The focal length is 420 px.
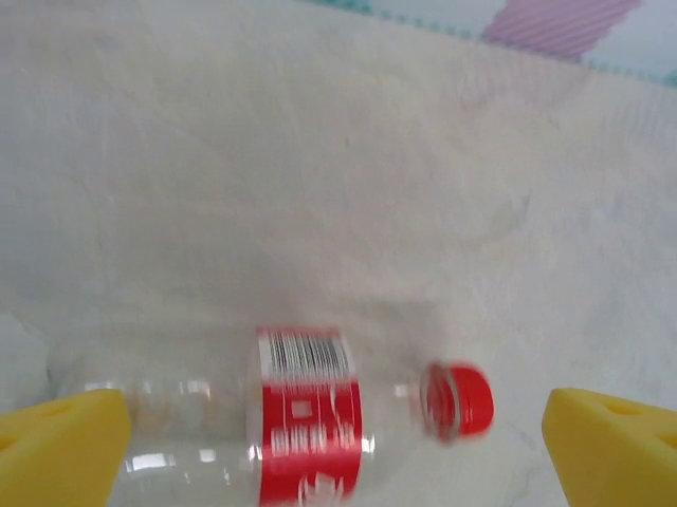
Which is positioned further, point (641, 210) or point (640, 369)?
point (641, 210)

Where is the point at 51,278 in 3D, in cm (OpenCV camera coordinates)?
(-11.8, 1.0, 17.2)

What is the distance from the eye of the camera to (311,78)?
0.24 meters

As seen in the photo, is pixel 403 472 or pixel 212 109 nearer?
pixel 403 472

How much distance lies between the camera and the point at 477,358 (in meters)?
0.21

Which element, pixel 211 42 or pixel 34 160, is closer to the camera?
pixel 34 160

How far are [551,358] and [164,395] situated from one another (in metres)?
0.20

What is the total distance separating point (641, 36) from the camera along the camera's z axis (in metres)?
0.30

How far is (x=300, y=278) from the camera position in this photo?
0.658ft

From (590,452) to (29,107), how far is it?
24.4 cm

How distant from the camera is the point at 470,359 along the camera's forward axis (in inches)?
8.34

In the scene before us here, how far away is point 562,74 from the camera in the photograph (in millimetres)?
294

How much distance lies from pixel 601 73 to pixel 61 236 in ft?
1.20

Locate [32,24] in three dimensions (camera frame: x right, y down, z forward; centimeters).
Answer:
(-14.7, -11.3, 20.2)

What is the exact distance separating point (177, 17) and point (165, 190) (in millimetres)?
104

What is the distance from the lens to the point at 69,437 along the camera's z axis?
0.07m

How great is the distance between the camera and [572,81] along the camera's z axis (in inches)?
11.61
